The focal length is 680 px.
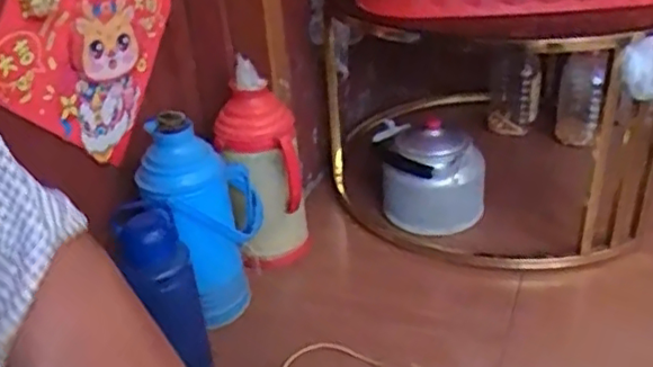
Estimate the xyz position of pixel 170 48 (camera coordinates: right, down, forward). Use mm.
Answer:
(-276, -238, 1212)

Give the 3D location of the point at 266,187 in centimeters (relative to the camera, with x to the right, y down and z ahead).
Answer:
(-10.9, 0.7, 123.4)

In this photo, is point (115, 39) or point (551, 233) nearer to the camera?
point (115, 39)

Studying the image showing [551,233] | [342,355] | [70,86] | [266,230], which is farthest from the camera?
[551,233]

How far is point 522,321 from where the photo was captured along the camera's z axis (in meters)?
1.202

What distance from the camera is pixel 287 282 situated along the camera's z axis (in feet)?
4.234

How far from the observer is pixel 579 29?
110.7cm

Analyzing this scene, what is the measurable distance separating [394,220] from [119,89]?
0.600 metres

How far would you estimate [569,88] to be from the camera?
161.6 cm

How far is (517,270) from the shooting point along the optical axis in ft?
4.156

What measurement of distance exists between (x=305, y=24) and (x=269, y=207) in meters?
0.385

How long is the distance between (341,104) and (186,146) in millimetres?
502

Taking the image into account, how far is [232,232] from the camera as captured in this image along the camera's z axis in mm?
1116

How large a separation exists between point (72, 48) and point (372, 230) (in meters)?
0.671

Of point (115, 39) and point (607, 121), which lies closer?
point (115, 39)

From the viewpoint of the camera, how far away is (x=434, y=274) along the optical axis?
1282 millimetres

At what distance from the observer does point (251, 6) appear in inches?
46.90

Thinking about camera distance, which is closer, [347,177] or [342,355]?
[342,355]

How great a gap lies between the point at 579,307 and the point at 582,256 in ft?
0.390

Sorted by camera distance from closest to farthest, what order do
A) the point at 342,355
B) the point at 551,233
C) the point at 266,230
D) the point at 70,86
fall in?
the point at 70,86 → the point at 342,355 → the point at 266,230 → the point at 551,233

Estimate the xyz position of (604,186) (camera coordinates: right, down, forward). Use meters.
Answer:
(0.577, 0.006, 1.423)

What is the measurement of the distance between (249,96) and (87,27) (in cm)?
28.8

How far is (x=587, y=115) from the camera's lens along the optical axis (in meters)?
1.618
